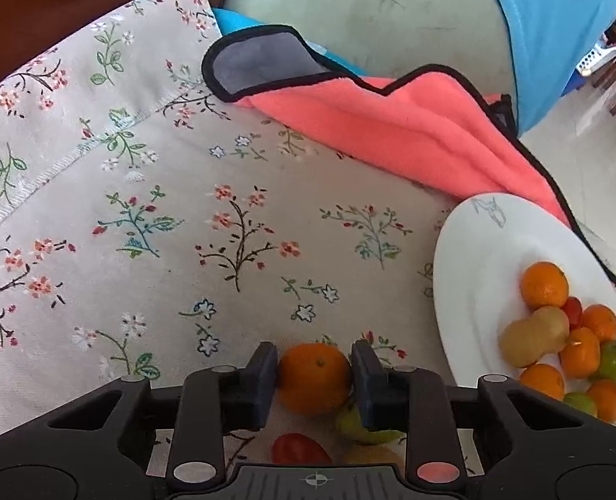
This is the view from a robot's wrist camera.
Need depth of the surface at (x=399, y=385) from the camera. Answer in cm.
10.4 cm.
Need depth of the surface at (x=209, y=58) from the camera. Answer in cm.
26.1 cm.
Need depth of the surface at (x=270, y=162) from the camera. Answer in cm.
23.5 cm.
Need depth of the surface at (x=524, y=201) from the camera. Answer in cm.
28.0 cm.
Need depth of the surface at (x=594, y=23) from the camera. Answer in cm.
23.6 cm.
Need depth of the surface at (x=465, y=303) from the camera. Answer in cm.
21.6 cm.
